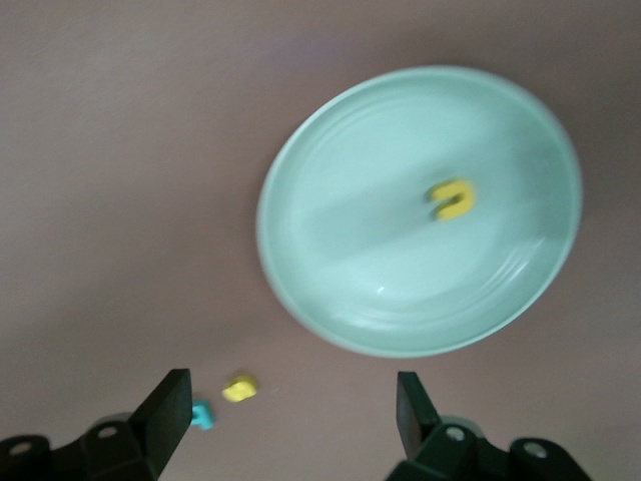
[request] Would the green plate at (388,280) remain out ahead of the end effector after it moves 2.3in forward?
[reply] yep
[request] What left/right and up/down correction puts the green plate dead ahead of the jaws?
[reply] 2.3in right, 0.7in up
